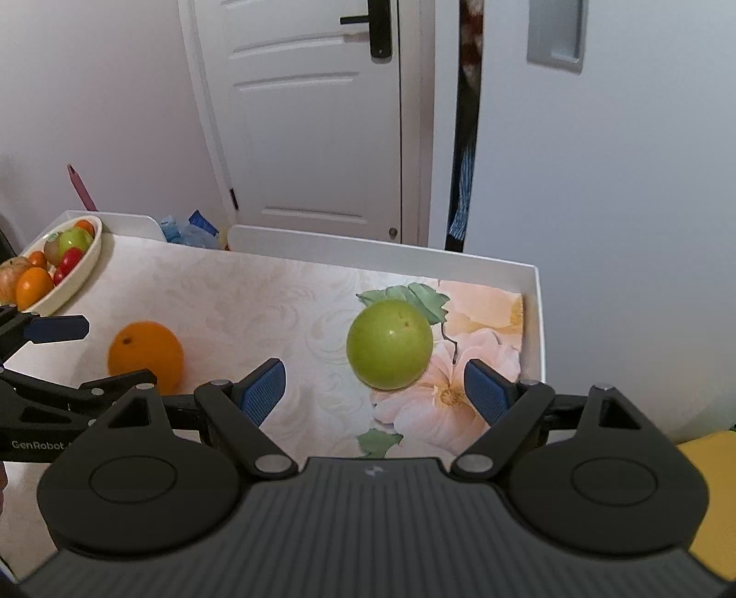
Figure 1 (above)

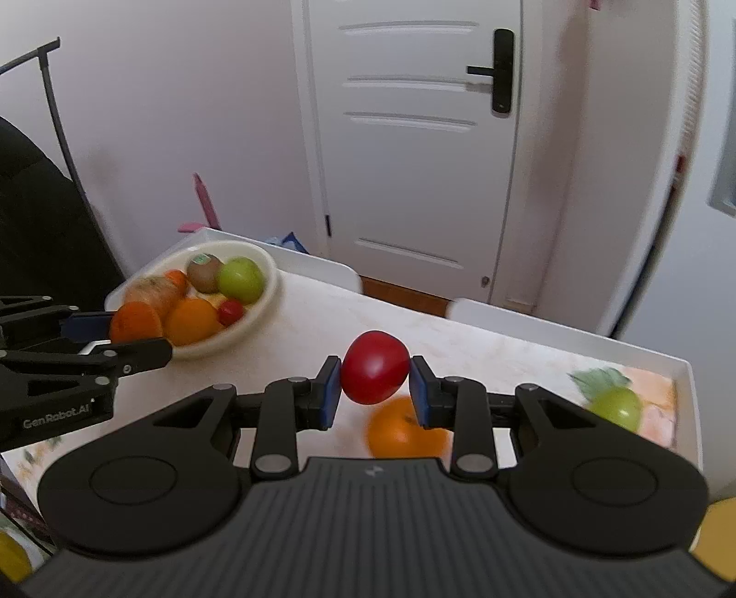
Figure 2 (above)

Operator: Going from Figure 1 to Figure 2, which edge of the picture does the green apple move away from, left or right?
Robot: right
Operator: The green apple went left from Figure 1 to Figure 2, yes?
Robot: yes
